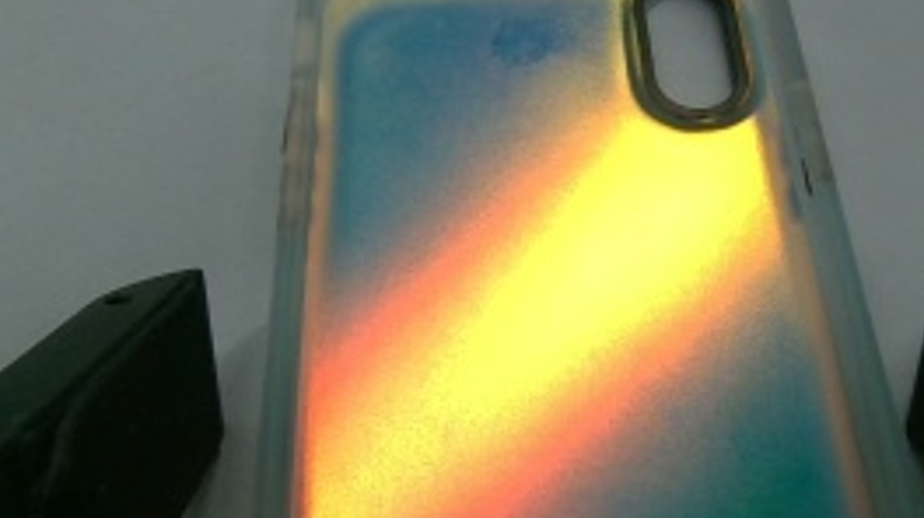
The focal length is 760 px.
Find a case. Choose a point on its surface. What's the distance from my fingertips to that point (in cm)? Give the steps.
Where the fingertips would meet: at (550, 307), depth ≈ 11.2 cm
Case: at (565, 334), depth ≈ 10.2 cm
Forward = object depth − fingertip depth = 10.2 − 11.2 = -1.0 cm
Right of the fingertips ≈ 0.1 cm
Down from the fingertips ≈ 0.3 cm
Straight-line distance = √(forward² + right² + down²) = √((-1.0)² + 0.1² + 0.3²) = 1.0 cm
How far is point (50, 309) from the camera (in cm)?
10.5
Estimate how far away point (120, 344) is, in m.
0.071
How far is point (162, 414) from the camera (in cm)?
7.5
